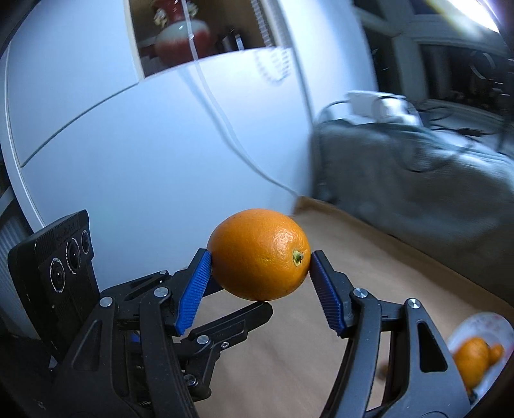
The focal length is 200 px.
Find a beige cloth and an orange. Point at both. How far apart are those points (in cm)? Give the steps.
Beige cloth: pixel (289, 370), depth: about 19.6 cm
Orange: pixel (259, 250), depth: about 10.1 cm
Gap across the image: about 20.9 cm
Depth gap = 19.6 - 10.1 = 9.5 cm
Distance = sqrt(gap across the image^2 + depth gap^2) = sqrt(20.9^2 + 9.5^2) = 23.0 cm
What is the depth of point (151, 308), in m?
0.063
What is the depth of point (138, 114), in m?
0.268
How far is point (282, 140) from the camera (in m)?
0.419
